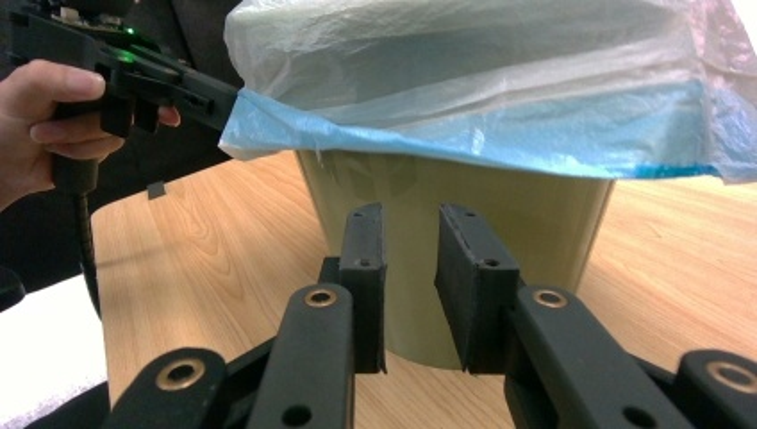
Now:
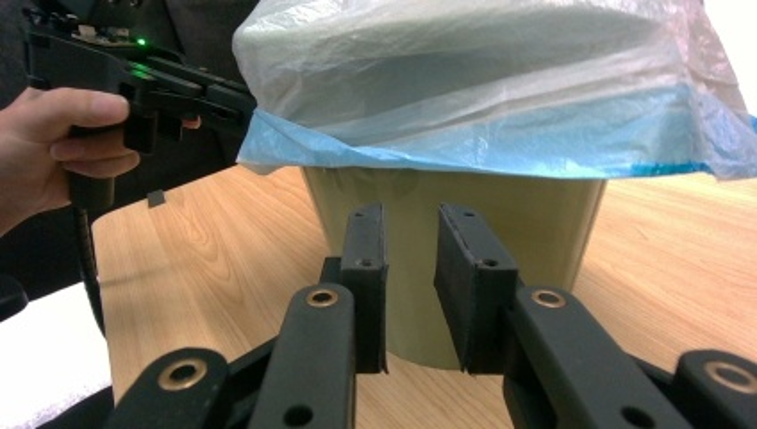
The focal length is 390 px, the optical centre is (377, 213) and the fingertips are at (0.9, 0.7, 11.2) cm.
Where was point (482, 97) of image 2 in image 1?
[481, 86]
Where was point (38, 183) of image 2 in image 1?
[25, 163]
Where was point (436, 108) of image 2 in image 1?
[431, 96]
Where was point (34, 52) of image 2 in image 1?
[13, 30]
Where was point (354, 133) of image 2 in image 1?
[345, 118]
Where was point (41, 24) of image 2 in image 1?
[31, 5]
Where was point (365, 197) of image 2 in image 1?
[361, 192]
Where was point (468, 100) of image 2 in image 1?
[466, 89]
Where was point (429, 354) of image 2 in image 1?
[430, 354]
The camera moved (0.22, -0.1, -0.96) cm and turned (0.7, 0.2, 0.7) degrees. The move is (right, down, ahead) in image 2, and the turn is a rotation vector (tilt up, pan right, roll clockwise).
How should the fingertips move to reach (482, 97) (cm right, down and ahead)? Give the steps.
Match in image 1: (481, 86)
Lens distortion: small
With the camera's turn undone = (481, 86) rotated by (-0.7, -0.2, -0.7) degrees = (478, 90)
Shift in y = 90 − 97 = -7 px, too small to triangulate
Depth ≈ 14.6 cm
Right of the camera = (x − centre x) × depth / focal length = (482 − 377) × 14.6 / 390 = 3.9 cm
Down from the camera = (y − centre y) × depth / focal length = (97 − 213) × 14.6 / 390 = -4.3 cm
Offset = (right, down, depth) − fingertips = (3.9, -4.3, 14.6) − (0.9, 0.7, 11.2) = (3.0, -5.0, 3.4) cm
Would the fingertips close on that exact spot? no
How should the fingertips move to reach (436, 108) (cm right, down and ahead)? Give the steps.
Match in image 1: (431, 96)
Lens distortion: small
With the camera's turn undone = (431, 96) rotated by (-0.7, -0.2, -0.7) degrees = (428, 101)
Shift in x = 428 − 436 = -8 px, too small to triangulate
Depth ≈ 15.0 cm
Right of the camera = (x − centre x) × depth / focal length = (436 − 377) × 15.0 / 390 = 2.3 cm
Down from the camera = (y − centre y) × depth / focal length = (108 − 213) × 15.0 / 390 = -4.0 cm
Offset = (right, down, depth) − fingertips = (2.3, -4.0, 15.0) − (0.9, 0.7, 11.2) = (1.4, -4.7, 3.8) cm
Would the fingertips close on that exact spot? no
